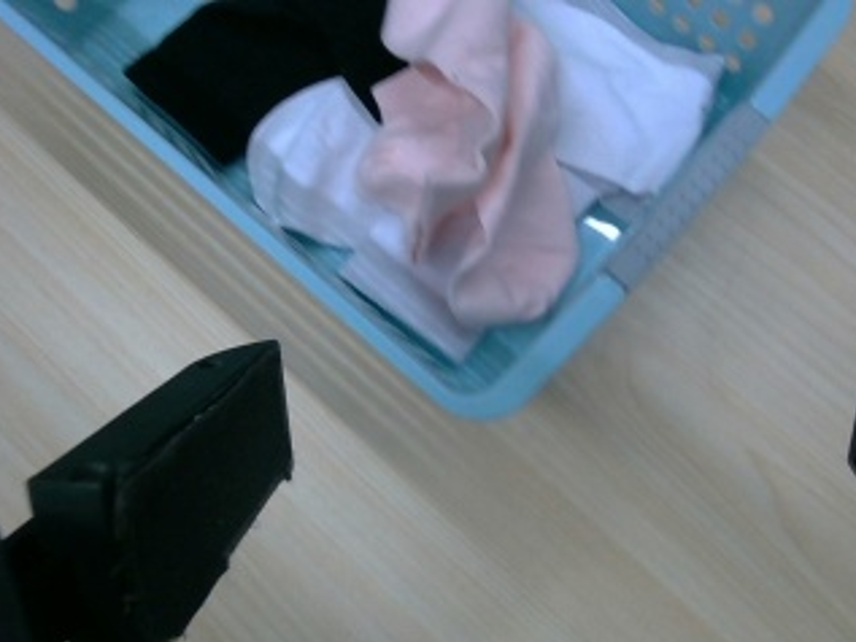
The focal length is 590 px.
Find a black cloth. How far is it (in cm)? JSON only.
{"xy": [249, 49], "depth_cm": 28.0}
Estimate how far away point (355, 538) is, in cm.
25.3
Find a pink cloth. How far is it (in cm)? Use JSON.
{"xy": [484, 152], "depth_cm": 23.8}
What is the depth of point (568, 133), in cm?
25.9
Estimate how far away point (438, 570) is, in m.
0.251
